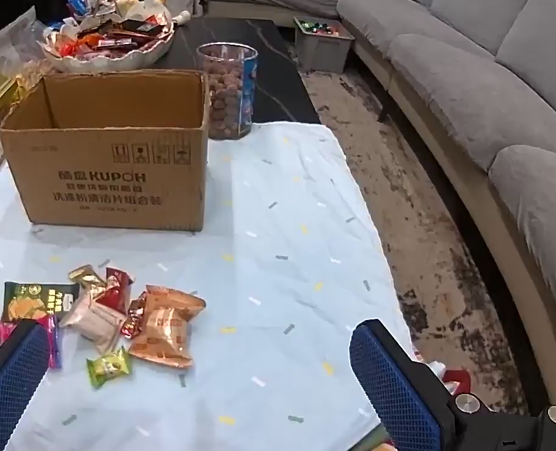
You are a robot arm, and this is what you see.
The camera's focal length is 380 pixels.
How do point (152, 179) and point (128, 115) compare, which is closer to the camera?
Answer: Point (152, 179) is closer.
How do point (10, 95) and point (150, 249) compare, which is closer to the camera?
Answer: Point (150, 249) is closer.
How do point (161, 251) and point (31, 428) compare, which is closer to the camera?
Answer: Point (31, 428) is closer.
